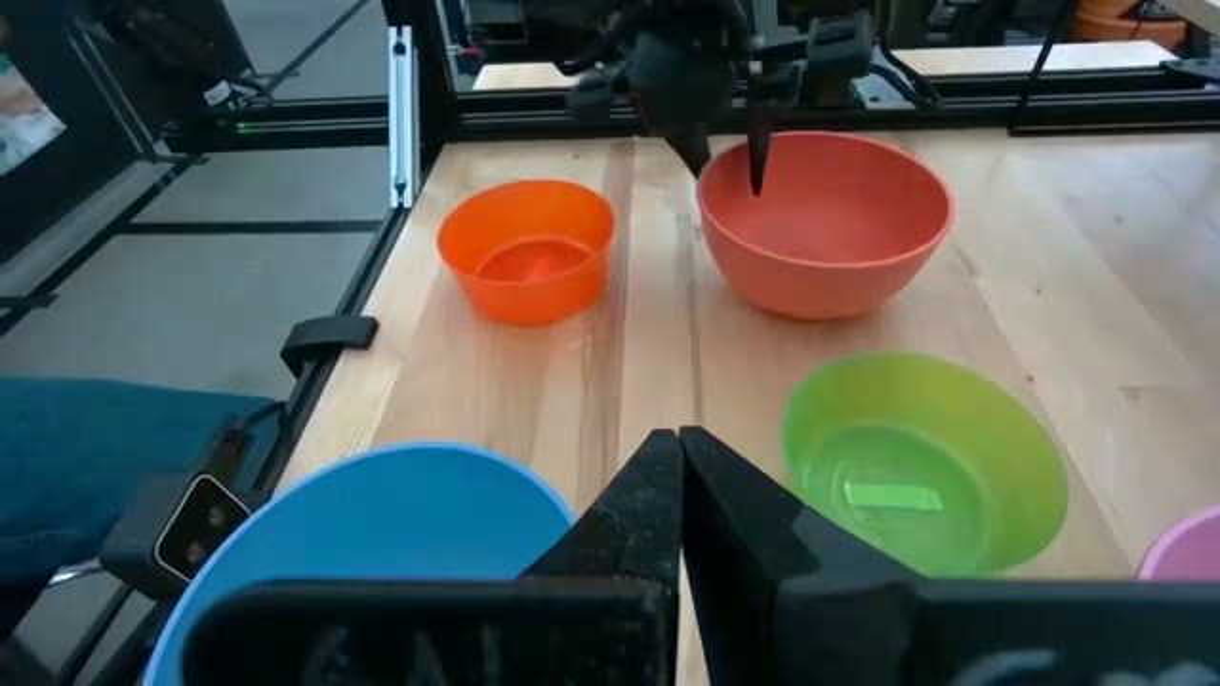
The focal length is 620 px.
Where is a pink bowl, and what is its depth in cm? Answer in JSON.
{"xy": [1184, 553], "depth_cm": 20.9}
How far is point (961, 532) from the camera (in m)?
0.281
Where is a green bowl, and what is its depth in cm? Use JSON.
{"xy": [921, 456], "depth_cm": 31.1}
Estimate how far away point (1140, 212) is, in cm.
44.4
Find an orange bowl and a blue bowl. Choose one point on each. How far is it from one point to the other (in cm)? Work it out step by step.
Orange bowl: pixel (824, 244), depth ~ 41.8 cm
Blue bowl: pixel (426, 511), depth ~ 26.2 cm
Gap across the image ~ 26.3 cm
Depth gap = 41.8 - 26.2 = 15.6 cm
Straight-line distance = sqrt(gap across the image**2 + depth gap**2) = sqrt(26.3**2 + 15.6**2) = 30.6 cm
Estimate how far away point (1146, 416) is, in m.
0.321
